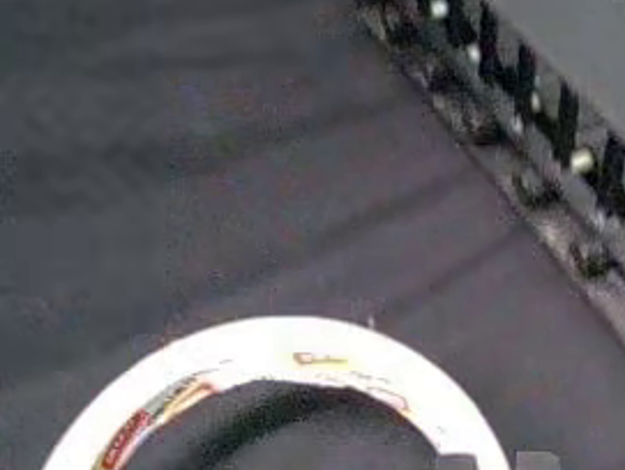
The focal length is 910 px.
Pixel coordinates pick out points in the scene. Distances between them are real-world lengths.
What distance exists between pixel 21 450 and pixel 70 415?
14 millimetres

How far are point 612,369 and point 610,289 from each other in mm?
24

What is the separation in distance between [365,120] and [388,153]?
1.9 centimetres

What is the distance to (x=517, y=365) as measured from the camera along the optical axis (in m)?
0.25

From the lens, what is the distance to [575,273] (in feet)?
0.85

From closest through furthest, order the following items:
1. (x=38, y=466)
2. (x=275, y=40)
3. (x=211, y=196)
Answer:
1. (x=38, y=466)
2. (x=211, y=196)
3. (x=275, y=40)

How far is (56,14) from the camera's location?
39.0cm

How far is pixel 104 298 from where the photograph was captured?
0.921 feet

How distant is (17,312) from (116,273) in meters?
0.03

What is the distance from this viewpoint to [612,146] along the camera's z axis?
0.752ft

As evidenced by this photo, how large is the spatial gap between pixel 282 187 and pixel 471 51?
0.08m

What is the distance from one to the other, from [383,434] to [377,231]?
0.07 metres

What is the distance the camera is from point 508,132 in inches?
11.31

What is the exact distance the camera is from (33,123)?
341 mm

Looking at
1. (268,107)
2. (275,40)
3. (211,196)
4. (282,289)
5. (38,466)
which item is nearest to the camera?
(38,466)

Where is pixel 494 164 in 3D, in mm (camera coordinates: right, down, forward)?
(60, -23, 293)

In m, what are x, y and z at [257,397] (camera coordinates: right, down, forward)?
(-0.014, 0.043, 0.250)

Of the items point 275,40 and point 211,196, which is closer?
point 211,196

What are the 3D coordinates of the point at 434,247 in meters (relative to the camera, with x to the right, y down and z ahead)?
(0.038, 0.004, 0.279)

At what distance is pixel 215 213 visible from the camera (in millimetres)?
300

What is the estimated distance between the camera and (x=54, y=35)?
1.243ft

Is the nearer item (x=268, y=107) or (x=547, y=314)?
(x=547, y=314)

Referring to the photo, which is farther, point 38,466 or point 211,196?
point 211,196
